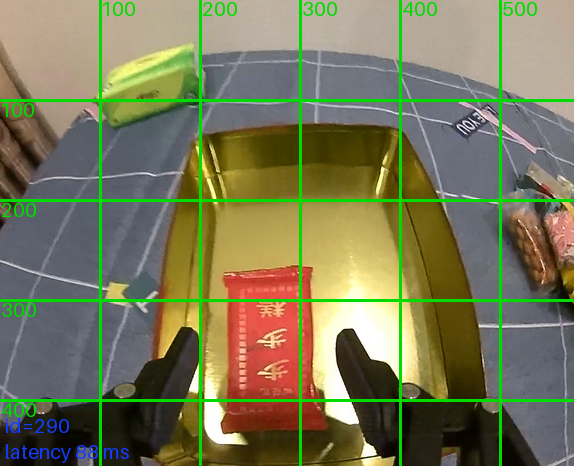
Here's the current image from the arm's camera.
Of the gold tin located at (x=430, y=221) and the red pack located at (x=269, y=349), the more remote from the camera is the gold tin.
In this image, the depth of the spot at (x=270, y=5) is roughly 369 millimeters.
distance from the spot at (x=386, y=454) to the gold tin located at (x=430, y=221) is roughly 172 millimeters
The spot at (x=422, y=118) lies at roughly 317 millimeters from the camera.
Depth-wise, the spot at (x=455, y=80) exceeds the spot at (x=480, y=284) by 188 millimeters.
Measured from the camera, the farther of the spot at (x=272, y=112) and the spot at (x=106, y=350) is the spot at (x=272, y=112).
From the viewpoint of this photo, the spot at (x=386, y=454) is 59 millimeters away.
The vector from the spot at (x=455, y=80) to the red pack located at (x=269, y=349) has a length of 493 millimeters.
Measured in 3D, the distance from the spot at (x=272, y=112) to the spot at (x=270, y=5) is 231 millimeters.
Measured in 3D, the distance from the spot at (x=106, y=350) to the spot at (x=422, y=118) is 404 millimeters.
